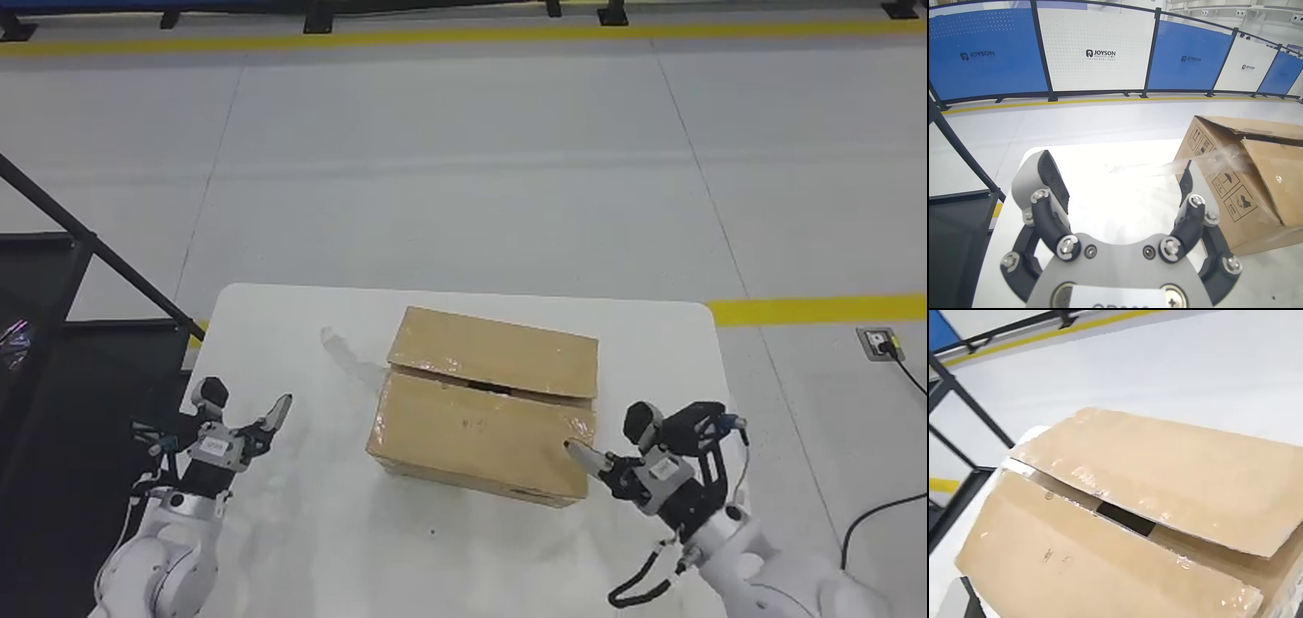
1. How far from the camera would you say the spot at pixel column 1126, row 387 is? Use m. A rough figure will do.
2.0 m.
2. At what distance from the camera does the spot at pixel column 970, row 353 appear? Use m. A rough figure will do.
3.9 m.
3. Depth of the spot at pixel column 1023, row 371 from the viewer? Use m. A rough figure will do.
2.9 m.
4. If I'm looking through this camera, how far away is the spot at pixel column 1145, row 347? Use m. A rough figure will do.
2.3 m.
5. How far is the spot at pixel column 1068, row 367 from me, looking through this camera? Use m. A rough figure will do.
2.6 m.
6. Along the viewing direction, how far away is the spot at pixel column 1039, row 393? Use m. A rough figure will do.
2.5 m.
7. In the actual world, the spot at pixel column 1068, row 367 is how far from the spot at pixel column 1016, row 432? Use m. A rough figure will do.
0.6 m.
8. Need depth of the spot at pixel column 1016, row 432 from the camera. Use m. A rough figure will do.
2.3 m.
